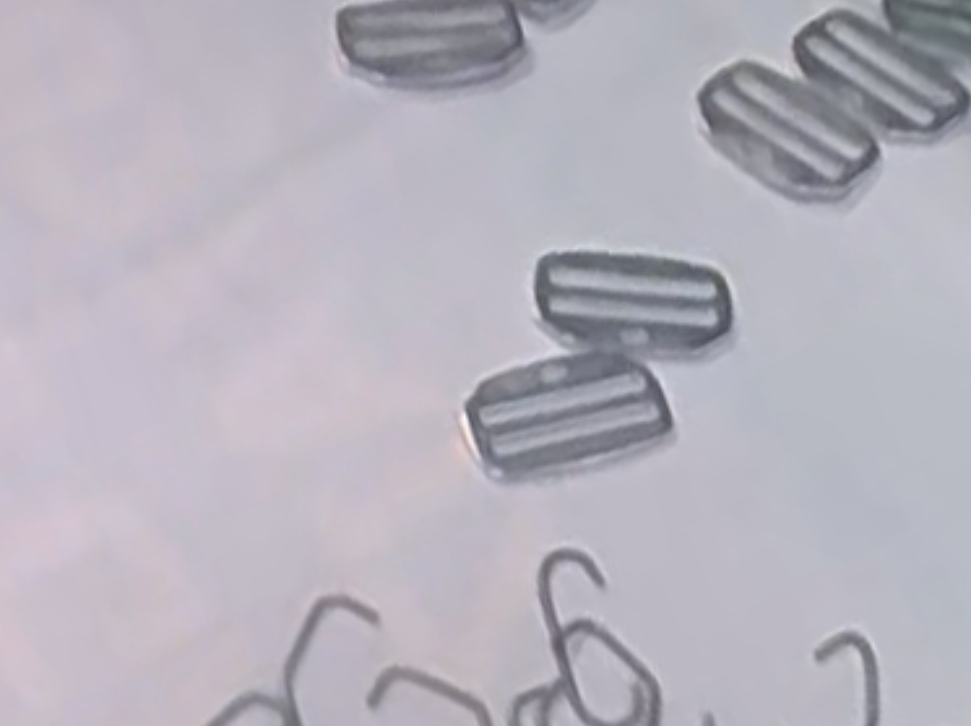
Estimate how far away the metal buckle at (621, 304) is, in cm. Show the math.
Endpoints: (533, 295), (733, 313)
True span ≈ 4.7 cm
Span in pixels = √((733 − 533)² + (313 − 295)²) = 201 px
Focal length ≈ 1960 px
Distance = focal length × true span ÷ span in pixels = 1960 × 4.7 ÷ 201 = 45.8 cm
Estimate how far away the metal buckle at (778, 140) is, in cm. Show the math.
Endpoints: (708, 79), (855, 187)
True span ≈ 4.5 cm
Span in pixels = √((855 − 708)² + (187 − 79)²) = 182 px
Distance = focal length × true span ÷ span in pixels = 1960 × 4.5 ÷ 182 = 48.5 cm
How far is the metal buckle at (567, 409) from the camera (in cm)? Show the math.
Endpoints: (469, 440), (660, 385)
True span ≈ 4.5 cm
Span in pixels = √((660 − 469)² + (440 − 385)²) = 199 px
Distance = focal length × true span ÷ span in pixels = 1960 × 4.5 ÷ 199 = 44.3 cm
